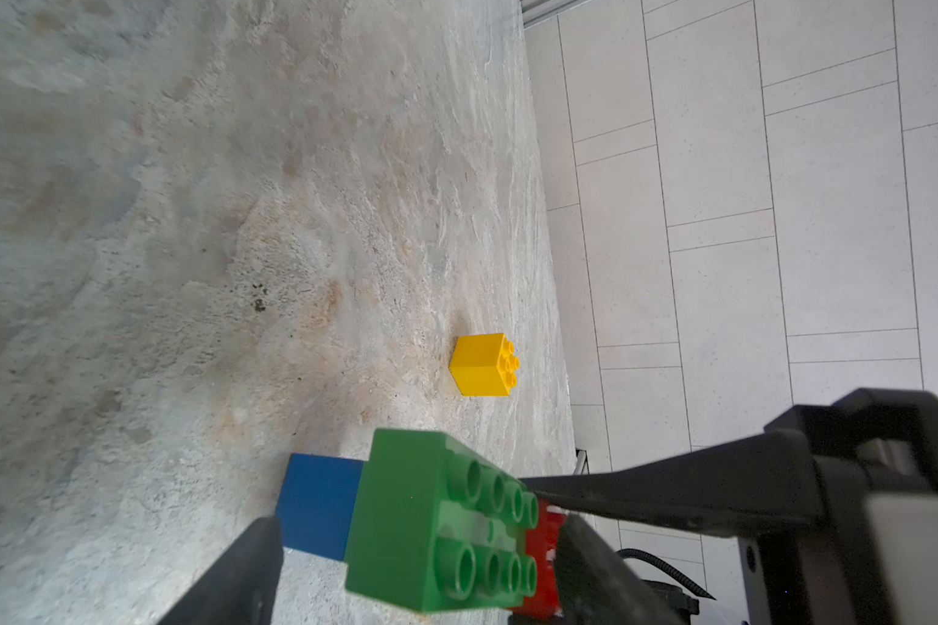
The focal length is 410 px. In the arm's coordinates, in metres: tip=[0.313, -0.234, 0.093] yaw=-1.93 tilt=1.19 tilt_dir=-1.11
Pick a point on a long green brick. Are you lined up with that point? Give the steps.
Long green brick: pixel (420, 521)
Spot straight below the gripper: (418, 529)
Offset right in the picture ≈ -0.016 m
Offset up in the picture ≈ 0.005 m
Picture right, in the arm's axes = (cos(yaw), sin(yaw)) = (cos(-1.93), sin(-1.93)) = (-0.352, -0.936)
Picture up, in the arm's axes = (-sin(yaw), cos(yaw)) = (0.936, -0.352)
Move = offset right * picture right + offset up * picture up = -0.016 * (-0.352, -0.936) + 0.005 * (0.936, -0.352) = (0.010, 0.013) m
New position = tip + move = (0.313, -0.234) + (0.010, 0.013) = (0.323, -0.221) m
Length of the move = sqrt(0.010^2 + 0.013^2) = 0.016 m
Lined up (within 0.02 m)? 0.016 < 0.02, so yes
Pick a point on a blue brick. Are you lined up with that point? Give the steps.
Blue brick: pixel (318, 508)
Spot straight below the gripper: (418, 529)
Offset right in the picture ≈ 0.028 m, ignoring height (the point only appears left of the landing spot because of the viewpoint)
Offset up in the picture ≈ -0.006 m, ignoring height (the point only appears above the landing spot because of the viewpoint)
Picture right, in the arm's axes = (cos(yaw), sin(yaw)) = (cos(-1.93), sin(-1.93)) = (-0.352, -0.936)
Picture up, in the arm's axes = (-sin(yaw), cos(yaw)) = (0.936, -0.352)
Move = offset right * picture right + offset up * picture up = 0.028 * (-0.352, -0.936) + (-0.006) * (0.936, -0.352) = (-0.015, -0.024) m
New position = tip + move = (0.313, -0.234) + (-0.015, -0.024) = (0.298, -0.258) m
Length of the move = sqrt((-0.015)^2 + (-0.024)^2) = 0.028 m
Lined up (within 0.02 m)? 0.028 >= 0.02, so no
